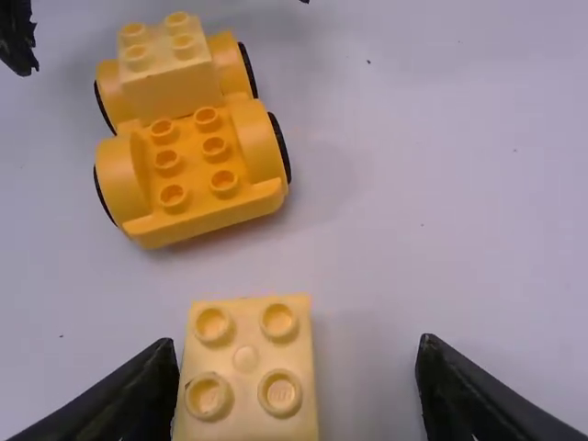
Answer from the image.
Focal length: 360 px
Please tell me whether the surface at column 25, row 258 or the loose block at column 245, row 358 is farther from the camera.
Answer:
The surface at column 25, row 258
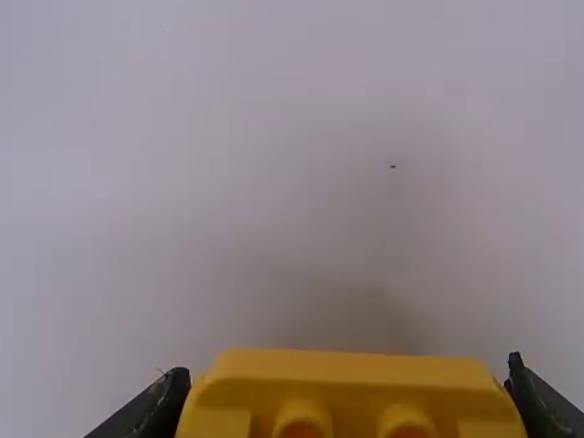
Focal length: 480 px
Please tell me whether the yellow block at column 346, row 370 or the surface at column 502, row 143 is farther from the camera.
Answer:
The surface at column 502, row 143
